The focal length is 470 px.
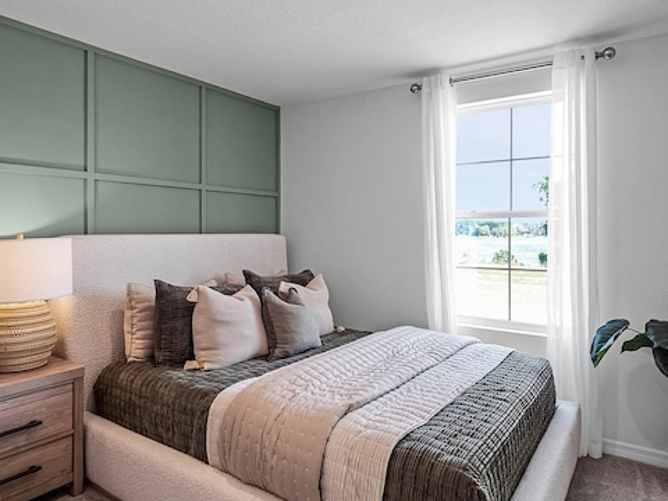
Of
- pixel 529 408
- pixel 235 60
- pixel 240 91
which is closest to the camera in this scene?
pixel 529 408

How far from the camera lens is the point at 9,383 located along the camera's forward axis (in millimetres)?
2182

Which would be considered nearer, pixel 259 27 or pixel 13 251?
pixel 13 251

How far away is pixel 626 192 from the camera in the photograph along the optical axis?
275 centimetres

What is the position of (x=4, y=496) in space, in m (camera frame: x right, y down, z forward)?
(-1.47, 1.09, 2.19)

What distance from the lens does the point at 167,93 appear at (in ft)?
10.9

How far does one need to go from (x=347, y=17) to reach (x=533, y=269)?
204 cm

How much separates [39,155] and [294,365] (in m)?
1.85

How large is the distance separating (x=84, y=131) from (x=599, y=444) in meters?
3.59

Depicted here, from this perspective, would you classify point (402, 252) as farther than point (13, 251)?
Yes

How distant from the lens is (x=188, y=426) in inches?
85.1

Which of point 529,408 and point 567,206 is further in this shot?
point 567,206

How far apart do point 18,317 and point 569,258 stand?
301cm

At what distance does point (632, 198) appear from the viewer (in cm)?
273

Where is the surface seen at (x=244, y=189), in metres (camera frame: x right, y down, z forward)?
(-0.75, -0.51, 3.95)

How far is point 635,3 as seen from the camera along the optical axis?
224 cm

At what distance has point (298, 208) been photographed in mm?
4190

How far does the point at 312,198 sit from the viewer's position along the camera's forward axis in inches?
161

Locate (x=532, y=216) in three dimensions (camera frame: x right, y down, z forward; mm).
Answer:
(1358, -236, 3189)

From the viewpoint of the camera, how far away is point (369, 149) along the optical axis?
3745 millimetres

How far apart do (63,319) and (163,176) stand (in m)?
1.17

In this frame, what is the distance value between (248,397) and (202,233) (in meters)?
1.89

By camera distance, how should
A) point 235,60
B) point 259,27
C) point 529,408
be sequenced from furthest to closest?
point 235,60
point 259,27
point 529,408
